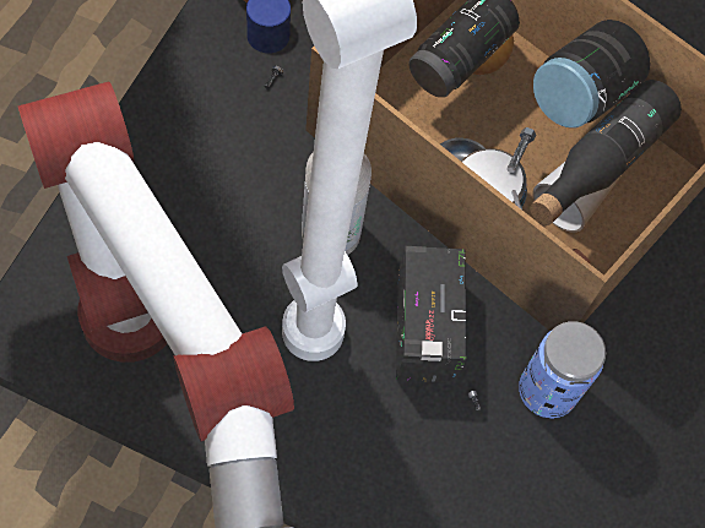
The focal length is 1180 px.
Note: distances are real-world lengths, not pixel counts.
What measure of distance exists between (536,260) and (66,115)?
0.504 meters

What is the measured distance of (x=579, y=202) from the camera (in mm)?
1332

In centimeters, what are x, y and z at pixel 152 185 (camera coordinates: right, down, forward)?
(-23.4, -9.2, 138.2)

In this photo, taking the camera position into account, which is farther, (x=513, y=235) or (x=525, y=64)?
(x=525, y=64)

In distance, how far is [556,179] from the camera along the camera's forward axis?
4.414ft

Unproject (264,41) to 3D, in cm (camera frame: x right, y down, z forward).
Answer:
(-10.8, -27.3, 144.8)

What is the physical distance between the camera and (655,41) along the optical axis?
4.394ft

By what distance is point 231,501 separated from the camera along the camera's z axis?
1011 mm

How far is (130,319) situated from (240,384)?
10.00 inches

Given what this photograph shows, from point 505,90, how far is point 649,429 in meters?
0.455

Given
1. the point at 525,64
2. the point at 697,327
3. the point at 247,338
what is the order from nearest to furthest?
the point at 247,338 → the point at 697,327 → the point at 525,64

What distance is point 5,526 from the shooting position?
190.4 centimetres

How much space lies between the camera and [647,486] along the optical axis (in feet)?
4.172

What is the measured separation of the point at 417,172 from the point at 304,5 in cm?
53.6

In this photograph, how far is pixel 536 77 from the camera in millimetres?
1324

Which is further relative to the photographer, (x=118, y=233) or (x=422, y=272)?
(x=422, y=272)

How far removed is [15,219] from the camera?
7.002 ft

